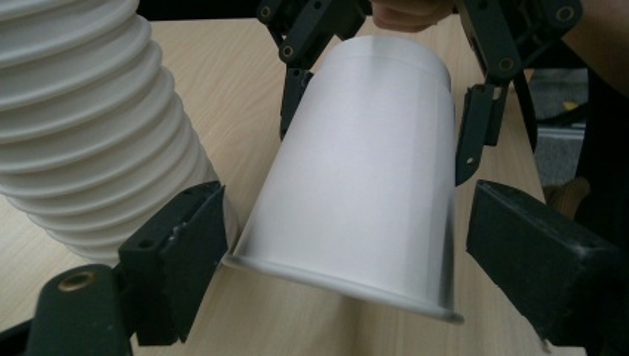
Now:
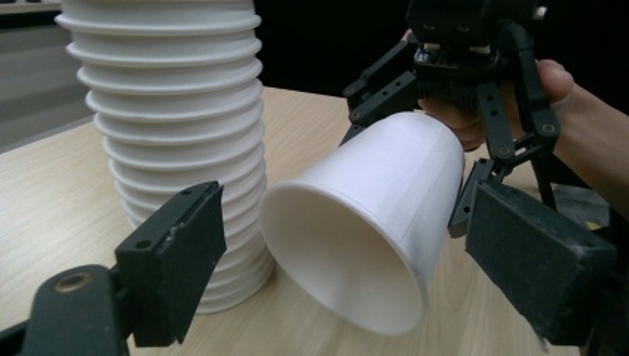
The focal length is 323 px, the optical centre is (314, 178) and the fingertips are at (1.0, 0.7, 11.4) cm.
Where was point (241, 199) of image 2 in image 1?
[174, 169]
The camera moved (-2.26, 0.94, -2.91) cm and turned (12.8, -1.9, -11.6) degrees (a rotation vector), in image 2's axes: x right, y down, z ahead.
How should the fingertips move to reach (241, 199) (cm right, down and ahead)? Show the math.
In image 1: (174, 169)
Lens distortion: small
Without the rotation = (174, 169) rotated by (-12.8, 1.9, 11.6) degrees = (183, 214)
Disparity in x = 183 - 241 = -58 px
Pixels from centre = 183 - 314 = -131 px
Depth = (focal length * move right - pixels from centre * move ahead) / disparity = (323 * (-2.26) - (-131) * (-2.91)) / (-58) = (-729.98 - 381.21) / (-58) = -1111.19 / (-58) = 19.2 cm
Right of the camera = (x - centre x) * depth / focal length = (241 - 314) * 19.2 / 323 = -4.3 cm
Down from the camera = (y - centre y) * depth / focal length = (199 - 178) * 19.2 / 323 = 1.2 cm
From the fingertips = (right, down, depth) - fingertips = (-4.3, 1.2, 19.2) - (1.0, 0.7, 11.4) = (-5.3, 0.5, 7.8) cm
Between the fingers? no
